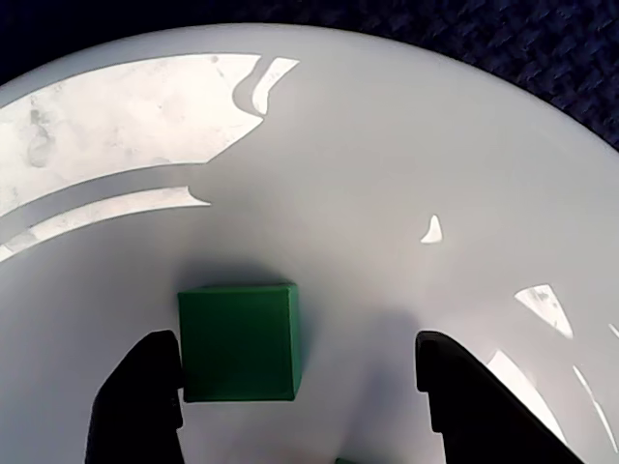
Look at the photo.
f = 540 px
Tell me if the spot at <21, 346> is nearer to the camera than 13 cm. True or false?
true
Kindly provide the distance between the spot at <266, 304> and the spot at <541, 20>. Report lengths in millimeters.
around 95 mm
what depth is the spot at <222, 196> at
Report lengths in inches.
around 4.1 in
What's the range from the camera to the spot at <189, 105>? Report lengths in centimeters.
around 9.8 cm
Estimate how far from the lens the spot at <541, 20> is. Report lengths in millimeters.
around 117 mm
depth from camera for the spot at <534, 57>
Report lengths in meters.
around 0.117 m
